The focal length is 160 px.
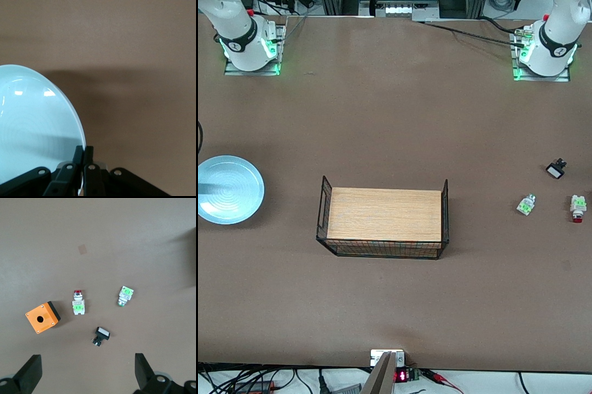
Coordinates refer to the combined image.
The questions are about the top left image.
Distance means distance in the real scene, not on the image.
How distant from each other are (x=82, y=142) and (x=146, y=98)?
0.204m

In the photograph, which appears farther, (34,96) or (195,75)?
(195,75)

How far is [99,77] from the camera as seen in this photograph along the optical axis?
30.5cm

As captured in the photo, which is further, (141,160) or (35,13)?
(141,160)

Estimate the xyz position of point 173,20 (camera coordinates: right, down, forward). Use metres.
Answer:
(0.131, -0.135, 0.275)

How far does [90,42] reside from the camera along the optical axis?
28.8 centimetres

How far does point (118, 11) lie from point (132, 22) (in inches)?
1.18

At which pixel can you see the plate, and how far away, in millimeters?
(17, 131), 176 millimeters

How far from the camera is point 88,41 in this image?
287mm

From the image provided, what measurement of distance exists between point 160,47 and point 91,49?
0.410 feet

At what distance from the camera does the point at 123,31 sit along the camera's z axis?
28.2cm

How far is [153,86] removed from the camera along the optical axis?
0.308 m

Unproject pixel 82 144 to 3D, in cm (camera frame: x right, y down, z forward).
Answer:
(-1.5, 4.6, 15.5)

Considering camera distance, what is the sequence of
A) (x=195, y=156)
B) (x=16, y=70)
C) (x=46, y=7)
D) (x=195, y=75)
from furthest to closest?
(x=195, y=156) > (x=195, y=75) > (x=46, y=7) > (x=16, y=70)

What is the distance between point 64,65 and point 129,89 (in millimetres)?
134

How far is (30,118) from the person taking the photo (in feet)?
0.556

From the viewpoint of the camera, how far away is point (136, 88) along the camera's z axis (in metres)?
0.309

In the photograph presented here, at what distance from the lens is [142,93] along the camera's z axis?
1.023ft
